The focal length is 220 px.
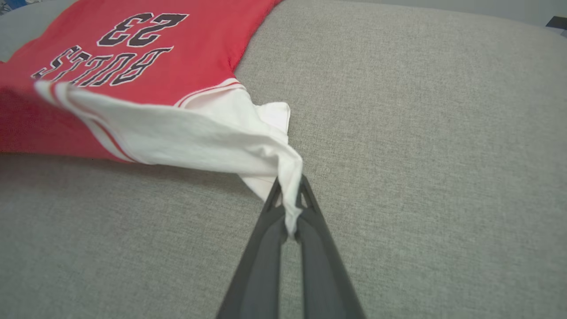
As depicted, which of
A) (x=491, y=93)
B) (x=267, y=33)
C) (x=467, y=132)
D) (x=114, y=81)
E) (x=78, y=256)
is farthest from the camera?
(x=267, y=33)

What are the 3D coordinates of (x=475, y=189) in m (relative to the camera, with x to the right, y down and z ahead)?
(0.129, 0.021, 0.142)

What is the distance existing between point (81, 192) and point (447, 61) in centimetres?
33.7

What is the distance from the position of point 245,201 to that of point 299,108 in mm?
88

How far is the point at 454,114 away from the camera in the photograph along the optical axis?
0.17m

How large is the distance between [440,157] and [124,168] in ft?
0.77

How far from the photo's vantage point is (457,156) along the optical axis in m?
0.15

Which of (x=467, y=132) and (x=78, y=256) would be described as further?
(x=467, y=132)

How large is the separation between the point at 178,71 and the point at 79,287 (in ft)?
0.60

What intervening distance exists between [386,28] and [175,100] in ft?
0.78

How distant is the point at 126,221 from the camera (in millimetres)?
147

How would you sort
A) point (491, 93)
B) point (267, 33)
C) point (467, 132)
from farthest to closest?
point (267, 33)
point (491, 93)
point (467, 132)

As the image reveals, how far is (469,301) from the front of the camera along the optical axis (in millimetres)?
113

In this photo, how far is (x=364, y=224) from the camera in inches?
5.32

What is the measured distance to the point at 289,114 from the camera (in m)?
0.17

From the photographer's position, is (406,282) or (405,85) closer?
(406,282)

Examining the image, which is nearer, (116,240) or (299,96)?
(116,240)

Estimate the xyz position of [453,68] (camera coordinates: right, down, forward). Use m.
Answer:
(0.162, -0.086, 0.201)

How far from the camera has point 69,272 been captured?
0.14 metres

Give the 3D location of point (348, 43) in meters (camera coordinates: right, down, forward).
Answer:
(0.069, -0.121, 0.226)

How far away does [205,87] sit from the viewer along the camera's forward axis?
18.6cm

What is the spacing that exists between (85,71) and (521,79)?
1.415 feet

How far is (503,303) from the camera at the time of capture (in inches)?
4.39
